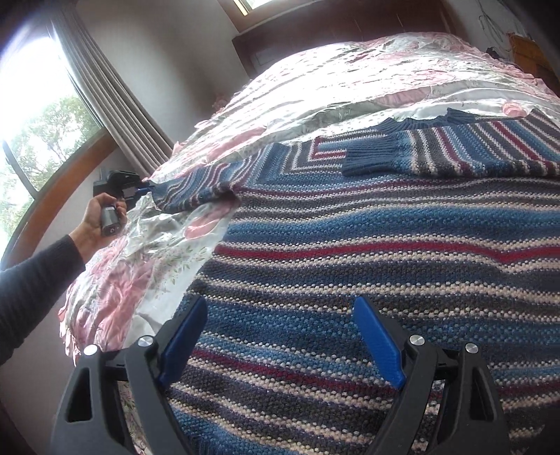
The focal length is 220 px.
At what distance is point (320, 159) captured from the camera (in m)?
0.318

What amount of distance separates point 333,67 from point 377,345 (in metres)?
1.166

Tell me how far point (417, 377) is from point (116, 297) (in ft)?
1.410

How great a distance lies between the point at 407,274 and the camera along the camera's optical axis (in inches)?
5.06

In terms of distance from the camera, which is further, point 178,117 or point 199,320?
point 178,117

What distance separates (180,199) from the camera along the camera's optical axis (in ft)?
1.415

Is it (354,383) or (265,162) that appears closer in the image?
(354,383)

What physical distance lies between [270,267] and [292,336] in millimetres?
74

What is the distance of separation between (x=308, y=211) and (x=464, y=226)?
163mm

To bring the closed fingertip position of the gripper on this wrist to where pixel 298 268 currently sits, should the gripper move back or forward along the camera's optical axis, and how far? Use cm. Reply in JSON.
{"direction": "forward", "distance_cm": 5.5}

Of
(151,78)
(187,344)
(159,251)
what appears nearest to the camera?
(187,344)

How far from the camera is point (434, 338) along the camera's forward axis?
3.62 inches

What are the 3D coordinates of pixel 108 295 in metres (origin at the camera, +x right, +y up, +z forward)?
(-0.330, -0.109, 0.305)

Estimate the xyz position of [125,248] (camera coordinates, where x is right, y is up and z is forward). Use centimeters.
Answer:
(-35.4, -2.2, 40.0)

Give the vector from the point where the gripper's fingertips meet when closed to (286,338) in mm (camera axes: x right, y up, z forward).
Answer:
(3, -35, 13)

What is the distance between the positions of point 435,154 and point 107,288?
586 millimetres

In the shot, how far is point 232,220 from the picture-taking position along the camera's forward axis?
0.278 metres

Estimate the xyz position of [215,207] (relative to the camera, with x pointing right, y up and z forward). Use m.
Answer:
(-0.106, 0.052, 0.339)

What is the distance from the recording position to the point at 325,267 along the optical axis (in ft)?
0.556

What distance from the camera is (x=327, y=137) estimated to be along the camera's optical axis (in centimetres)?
36.3

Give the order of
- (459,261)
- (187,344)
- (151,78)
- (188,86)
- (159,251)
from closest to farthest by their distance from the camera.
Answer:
(187,344)
(459,261)
(159,251)
(151,78)
(188,86)

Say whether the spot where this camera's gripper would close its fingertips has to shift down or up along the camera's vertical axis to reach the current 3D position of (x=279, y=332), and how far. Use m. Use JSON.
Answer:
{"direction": "down", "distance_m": 0.032}

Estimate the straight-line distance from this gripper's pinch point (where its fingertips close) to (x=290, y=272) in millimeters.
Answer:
57

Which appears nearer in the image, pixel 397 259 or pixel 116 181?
pixel 397 259

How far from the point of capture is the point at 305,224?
0.224m

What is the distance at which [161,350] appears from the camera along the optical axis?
0.067 meters
